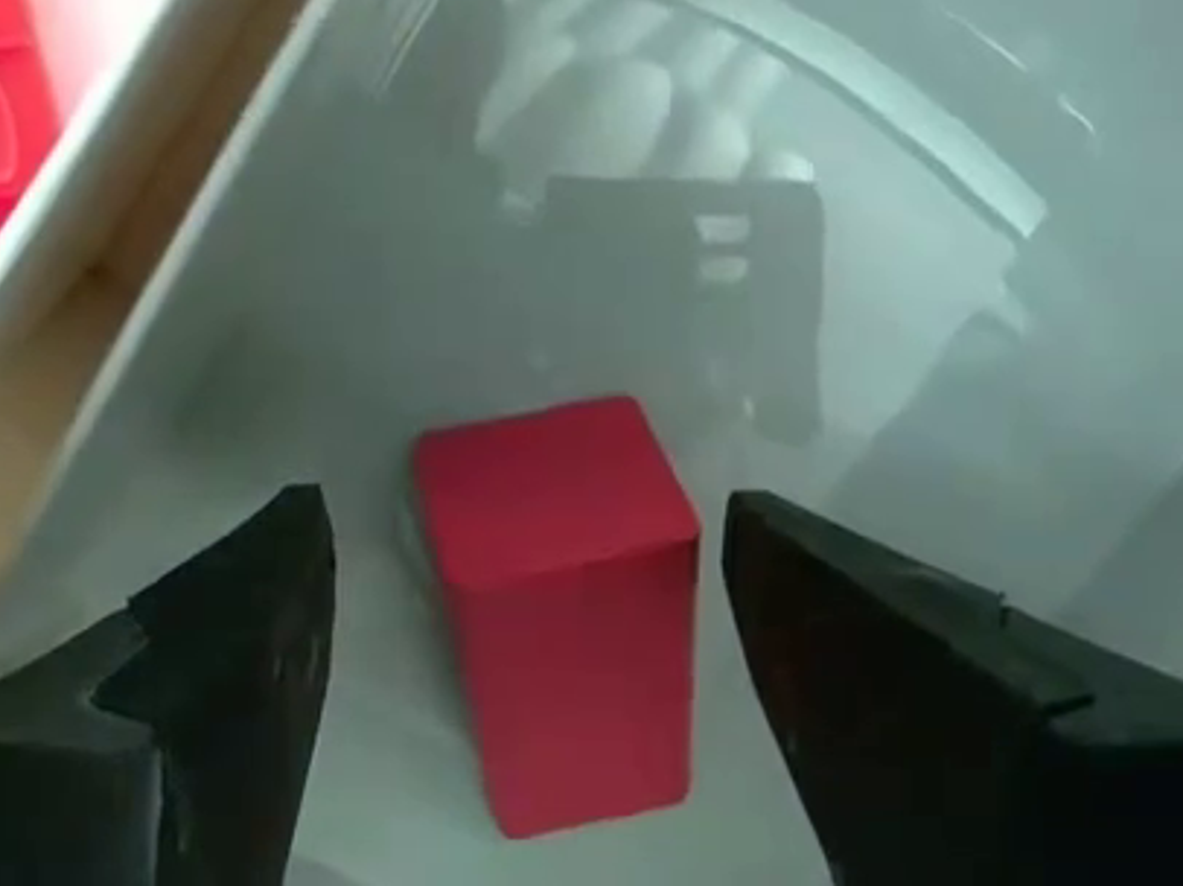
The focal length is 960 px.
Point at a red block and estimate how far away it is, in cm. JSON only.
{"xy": [557, 598], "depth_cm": 11.2}
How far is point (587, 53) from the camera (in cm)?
11.6
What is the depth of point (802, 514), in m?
0.098
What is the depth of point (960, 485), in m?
0.133
